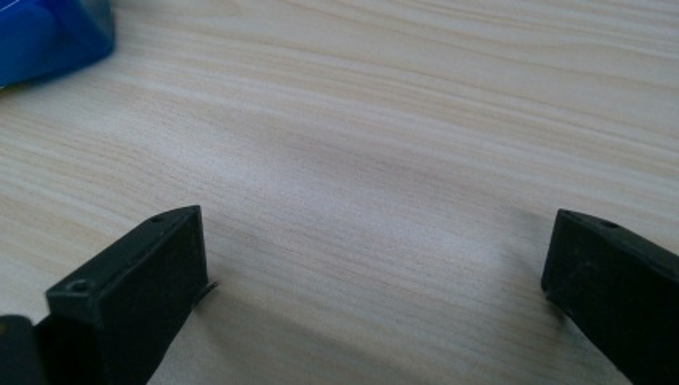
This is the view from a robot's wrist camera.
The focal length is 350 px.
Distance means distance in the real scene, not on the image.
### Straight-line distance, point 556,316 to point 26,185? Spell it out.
One hundred sixty-two millimetres.

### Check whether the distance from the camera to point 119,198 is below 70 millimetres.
Nope.

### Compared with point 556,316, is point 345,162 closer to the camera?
Nope.

